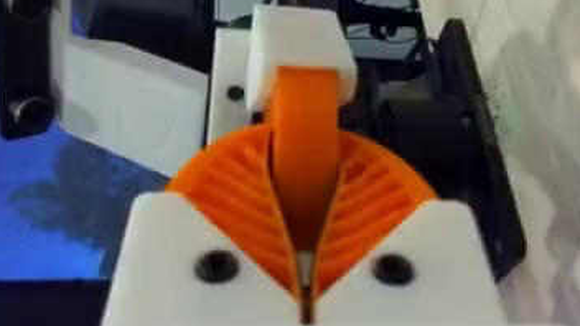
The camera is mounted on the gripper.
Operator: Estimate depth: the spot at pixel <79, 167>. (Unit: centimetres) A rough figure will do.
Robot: Close to 266 cm.
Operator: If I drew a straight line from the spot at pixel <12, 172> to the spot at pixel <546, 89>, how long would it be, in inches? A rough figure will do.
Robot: That's roughly 103 in.
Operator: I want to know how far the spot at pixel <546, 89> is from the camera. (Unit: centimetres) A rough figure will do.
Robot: About 35 cm.
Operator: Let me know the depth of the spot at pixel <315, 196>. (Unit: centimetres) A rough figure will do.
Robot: It's 17 cm away.
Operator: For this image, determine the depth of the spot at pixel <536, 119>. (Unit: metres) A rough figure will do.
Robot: The camera is 0.36 m from the spot at pixel <536, 119>.
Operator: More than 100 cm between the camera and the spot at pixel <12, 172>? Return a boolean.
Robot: true
